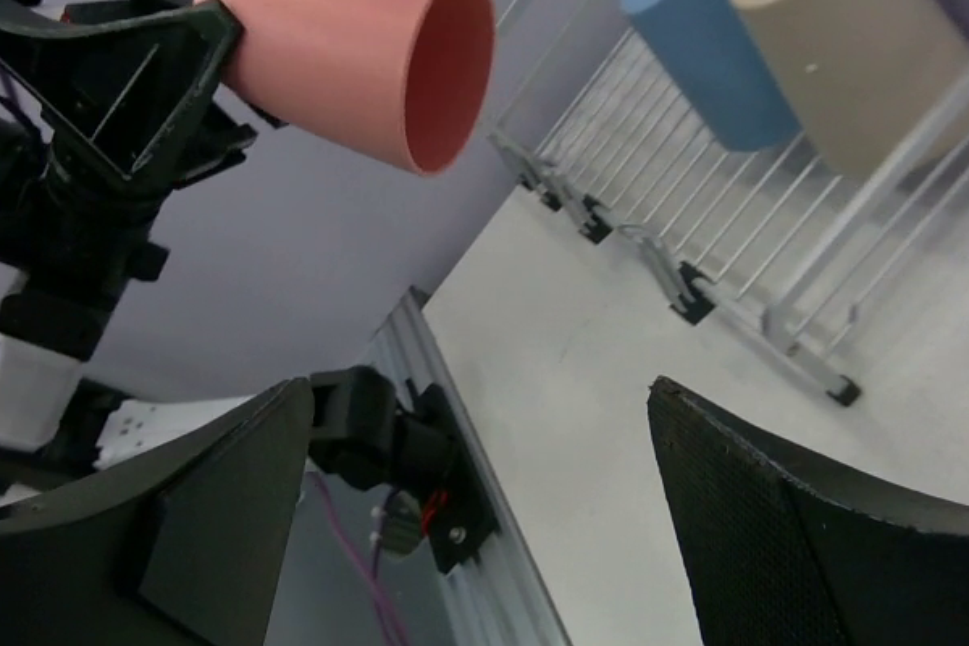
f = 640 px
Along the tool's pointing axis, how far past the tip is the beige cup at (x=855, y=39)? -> 191mm
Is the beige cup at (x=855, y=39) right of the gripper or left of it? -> Right
